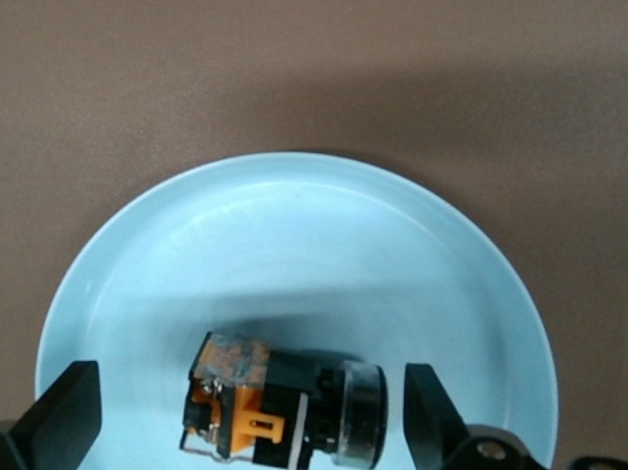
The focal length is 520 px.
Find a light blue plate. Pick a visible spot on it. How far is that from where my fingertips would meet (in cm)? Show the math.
Where the fingertips would meet: pixel (251, 391), depth ~ 16.4 cm
Light blue plate: pixel (302, 250), depth ~ 19.0 cm
Ahead = object depth - fingertip depth = 19.0 - 16.4 = 2.6 cm
Right of the fingertips ~ 1.7 cm
Down from the fingertips ~ -4.2 cm
Total distance = sqrt(ahead**2 + right**2 + down**2) = sqrt(2.6**2 + 1.7**2 + (-4.2)**2) = 5.2 cm
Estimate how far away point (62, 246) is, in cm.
20.2
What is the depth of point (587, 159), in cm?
18.4
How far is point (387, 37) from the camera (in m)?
0.18
